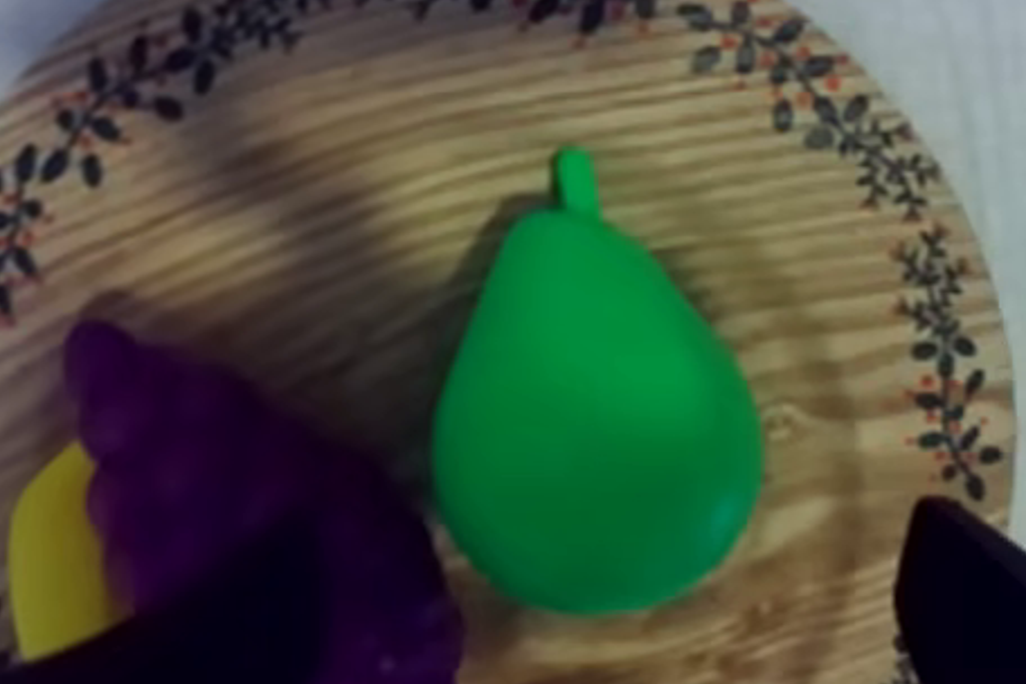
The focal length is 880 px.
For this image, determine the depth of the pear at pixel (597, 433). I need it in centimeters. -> 16.5 cm
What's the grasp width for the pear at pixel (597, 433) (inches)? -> 2.6 in
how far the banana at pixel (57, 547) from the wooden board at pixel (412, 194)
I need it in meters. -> 0.121 m
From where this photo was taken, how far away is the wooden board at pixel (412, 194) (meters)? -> 0.199 m
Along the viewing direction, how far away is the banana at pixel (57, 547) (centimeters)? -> 17.4 cm
